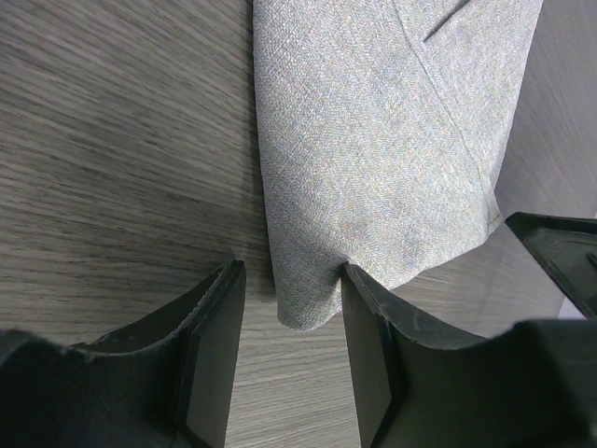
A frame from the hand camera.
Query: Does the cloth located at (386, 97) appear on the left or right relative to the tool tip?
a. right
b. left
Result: a
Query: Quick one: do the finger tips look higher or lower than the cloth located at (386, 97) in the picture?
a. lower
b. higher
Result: a
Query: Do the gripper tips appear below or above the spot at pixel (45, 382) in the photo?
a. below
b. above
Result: b
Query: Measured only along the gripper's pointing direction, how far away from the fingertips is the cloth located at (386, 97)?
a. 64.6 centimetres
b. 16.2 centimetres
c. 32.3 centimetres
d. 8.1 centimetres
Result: d
